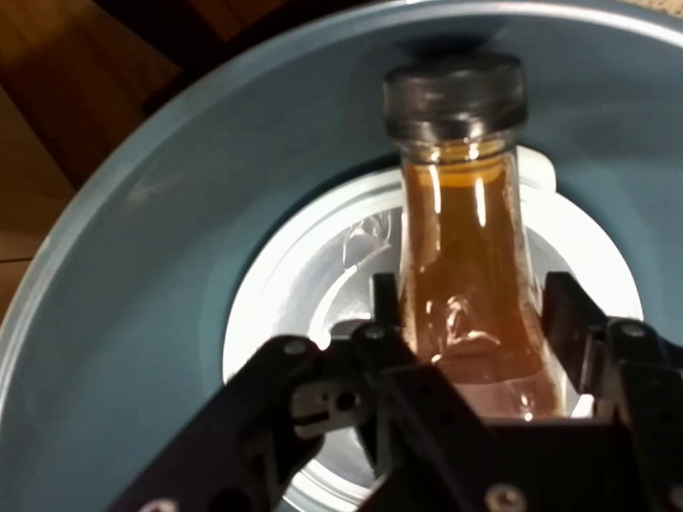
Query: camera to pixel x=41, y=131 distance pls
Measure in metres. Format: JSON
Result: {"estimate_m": 1.091}
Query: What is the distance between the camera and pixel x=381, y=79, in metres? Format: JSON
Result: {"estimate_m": 0.174}
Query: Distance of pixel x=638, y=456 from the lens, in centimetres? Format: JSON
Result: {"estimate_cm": 7.6}
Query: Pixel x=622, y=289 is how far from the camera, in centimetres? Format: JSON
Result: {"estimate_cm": 22.7}
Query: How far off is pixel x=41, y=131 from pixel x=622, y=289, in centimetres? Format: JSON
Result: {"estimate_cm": 115.6}
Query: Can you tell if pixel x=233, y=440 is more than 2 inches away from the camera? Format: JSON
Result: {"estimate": true}
